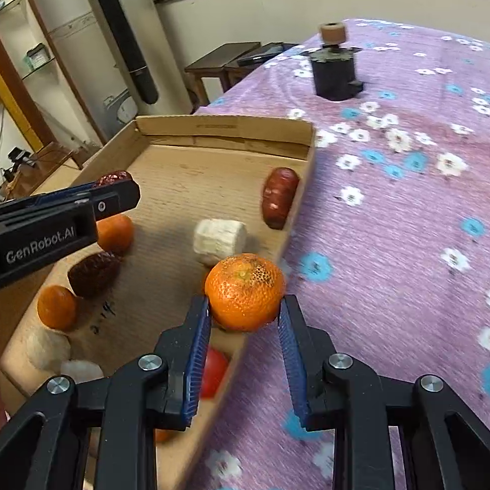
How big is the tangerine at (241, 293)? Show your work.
Physical span ≈ 3.0 cm
Opposite edges: (210, 305), (284, 279)
Span in the image = √((284 - 210)² + (305 - 279)²) = 78 px
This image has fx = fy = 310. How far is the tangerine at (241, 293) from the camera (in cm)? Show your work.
Depth = focal length × physical span / span in the image = 310 × 3.0 / 78 = 11.9 cm
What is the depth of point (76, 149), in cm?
182.5
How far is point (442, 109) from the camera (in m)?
0.288
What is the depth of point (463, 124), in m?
0.264
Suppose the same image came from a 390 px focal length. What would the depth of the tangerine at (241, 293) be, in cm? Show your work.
Depth = focal length × physical span / span in the image = 390 × 3.0 / 78 = 15.0 cm
